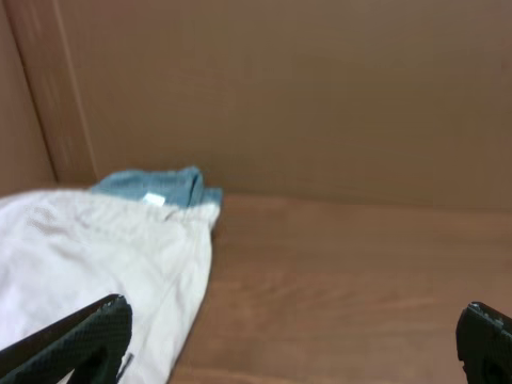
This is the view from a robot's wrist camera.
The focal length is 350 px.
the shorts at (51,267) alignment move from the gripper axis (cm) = left 26.0, then down 15.8
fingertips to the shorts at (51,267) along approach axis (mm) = 220
